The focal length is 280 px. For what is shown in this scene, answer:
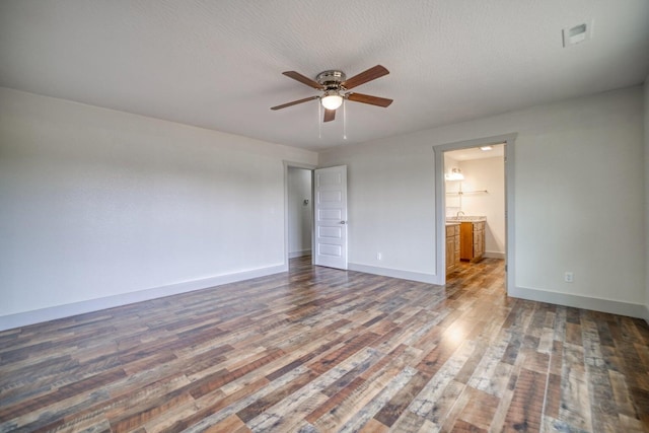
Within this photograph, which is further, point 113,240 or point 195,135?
point 195,135

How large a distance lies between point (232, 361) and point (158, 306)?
1.96 metres

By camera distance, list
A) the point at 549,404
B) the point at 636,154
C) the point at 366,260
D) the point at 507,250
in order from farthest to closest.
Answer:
the point at 366,260 > the point at 507,250 > the point at 636,154 > the point at 549,404

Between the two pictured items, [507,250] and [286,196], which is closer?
[507,250]

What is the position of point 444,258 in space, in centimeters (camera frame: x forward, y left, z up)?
(449, -193, -67)

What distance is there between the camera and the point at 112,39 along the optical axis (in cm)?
212

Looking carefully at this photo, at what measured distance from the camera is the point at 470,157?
22.9 ft

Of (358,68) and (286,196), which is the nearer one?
(358,68)

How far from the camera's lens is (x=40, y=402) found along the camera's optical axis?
1.84 m

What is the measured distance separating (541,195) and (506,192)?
1.27ft

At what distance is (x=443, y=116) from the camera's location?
13.0ft

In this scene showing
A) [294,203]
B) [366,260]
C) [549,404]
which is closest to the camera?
[549,404]

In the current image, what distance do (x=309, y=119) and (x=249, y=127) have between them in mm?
1049

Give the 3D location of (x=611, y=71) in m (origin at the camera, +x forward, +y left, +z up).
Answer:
(2.73, -2.81, 1.42)

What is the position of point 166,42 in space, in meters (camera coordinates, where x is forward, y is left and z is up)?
(2.18, 1.23, 1.36)

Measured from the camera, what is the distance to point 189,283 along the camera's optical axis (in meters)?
4.31

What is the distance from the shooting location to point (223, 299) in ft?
12.8

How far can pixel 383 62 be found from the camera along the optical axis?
250 centimetres

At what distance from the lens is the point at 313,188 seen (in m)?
6.42

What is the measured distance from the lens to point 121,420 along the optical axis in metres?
1.66

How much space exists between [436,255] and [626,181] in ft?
7.68

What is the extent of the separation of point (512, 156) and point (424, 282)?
2.28 metres

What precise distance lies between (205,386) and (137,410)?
0.40m
